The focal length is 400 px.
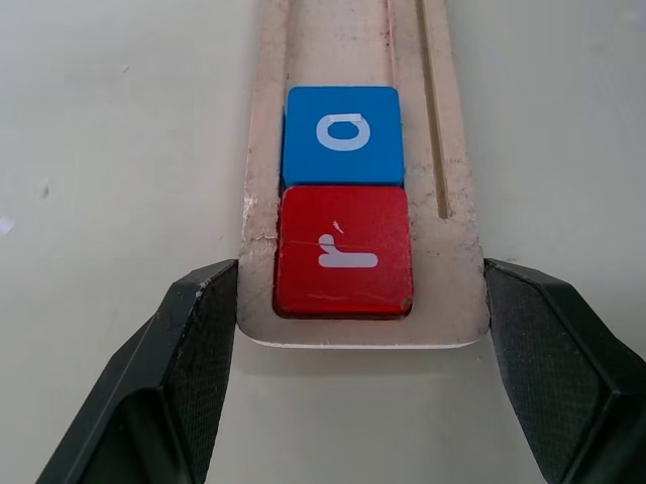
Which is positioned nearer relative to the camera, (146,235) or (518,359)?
(518,359)

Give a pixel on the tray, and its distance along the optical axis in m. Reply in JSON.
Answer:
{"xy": [434, 151], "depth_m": 0.106}

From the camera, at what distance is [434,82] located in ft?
0.371

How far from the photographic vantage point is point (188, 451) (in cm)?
6.6

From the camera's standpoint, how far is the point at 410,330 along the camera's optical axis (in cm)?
9.0

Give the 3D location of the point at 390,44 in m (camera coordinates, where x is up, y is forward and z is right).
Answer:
(0.060, 0.120, 0.020)

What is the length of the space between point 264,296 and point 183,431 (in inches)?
1.40

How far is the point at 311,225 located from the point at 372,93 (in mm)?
42

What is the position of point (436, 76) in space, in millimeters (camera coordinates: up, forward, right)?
(48, 114, 33)

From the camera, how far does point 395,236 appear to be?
0.301 feet

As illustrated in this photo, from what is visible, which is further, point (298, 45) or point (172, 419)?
point (298, 45)

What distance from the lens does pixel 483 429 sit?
0.290ft

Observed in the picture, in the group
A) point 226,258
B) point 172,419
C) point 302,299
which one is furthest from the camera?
point 226,258

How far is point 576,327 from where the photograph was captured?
2.61 inches

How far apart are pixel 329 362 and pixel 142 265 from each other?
0.057 meters

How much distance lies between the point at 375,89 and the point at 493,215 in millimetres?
47

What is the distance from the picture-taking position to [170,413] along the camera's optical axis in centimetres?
6.2

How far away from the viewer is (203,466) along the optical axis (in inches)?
2.81
